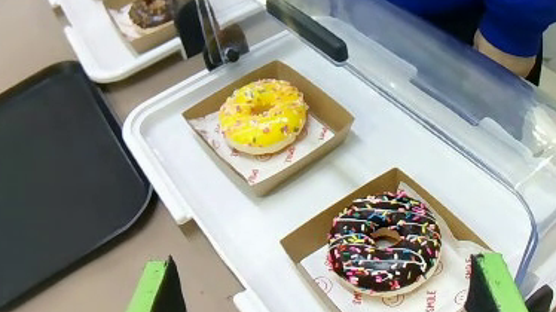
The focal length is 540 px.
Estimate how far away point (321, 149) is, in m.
0.531
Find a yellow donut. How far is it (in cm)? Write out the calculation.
Location: (263, 116)
Endpoints: (219, 117), (305, 117)
Size in the image = 305 - 219 = 86 px
Real size ≈ 9.4 cm
Distance = focal length × real size / size in the image = 540 × 9.4 / 86 = 59.0 cm
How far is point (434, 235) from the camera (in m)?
0.431
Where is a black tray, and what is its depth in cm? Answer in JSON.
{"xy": [39, 180], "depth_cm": 54.2}
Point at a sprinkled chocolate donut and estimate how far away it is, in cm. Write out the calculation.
Location: (369, 266)
Endpoints: (329, 242), (440, 242)
Size in the image = 440 - 329 = 111 px
Real size ≈ 9.2 cm
Distance = focal length × real size / size in the image = 540 × 9.2 / 111 = 44.8 cm
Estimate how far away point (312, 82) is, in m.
0.632
